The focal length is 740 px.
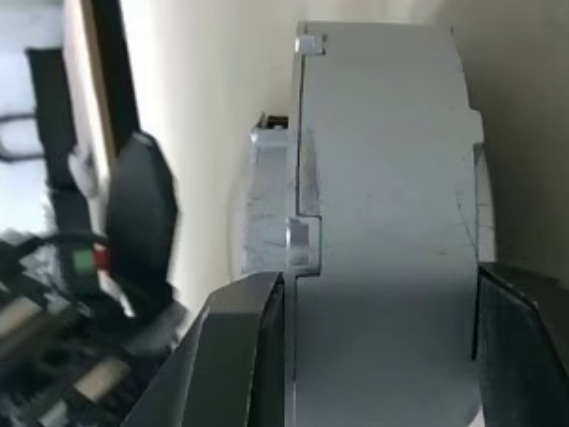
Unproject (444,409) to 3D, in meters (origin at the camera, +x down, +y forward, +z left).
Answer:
(0.026, 0.098, -0.021)

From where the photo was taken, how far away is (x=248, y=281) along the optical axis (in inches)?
3.54

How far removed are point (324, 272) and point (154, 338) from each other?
0.538 feet

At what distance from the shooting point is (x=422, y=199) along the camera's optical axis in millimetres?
94

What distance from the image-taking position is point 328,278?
0.09 metres

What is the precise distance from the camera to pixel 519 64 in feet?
0.42

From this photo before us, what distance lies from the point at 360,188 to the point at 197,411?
0.04 meters

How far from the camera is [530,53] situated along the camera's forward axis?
0.12m

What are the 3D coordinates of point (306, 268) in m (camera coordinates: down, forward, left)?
(0.007, 0.092, -0.003)

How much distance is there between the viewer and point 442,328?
0.306 feet

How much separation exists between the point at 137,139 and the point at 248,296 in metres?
0.16

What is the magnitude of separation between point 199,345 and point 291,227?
23mm

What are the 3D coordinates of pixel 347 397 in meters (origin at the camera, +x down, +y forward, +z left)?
(0.025, 0.099, -0.008)

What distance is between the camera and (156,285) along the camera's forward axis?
0.795 ft

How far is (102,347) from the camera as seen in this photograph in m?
0.23

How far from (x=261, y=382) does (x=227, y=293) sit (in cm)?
1.8

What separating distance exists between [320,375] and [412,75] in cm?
4.3

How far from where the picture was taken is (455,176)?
95 millimetres
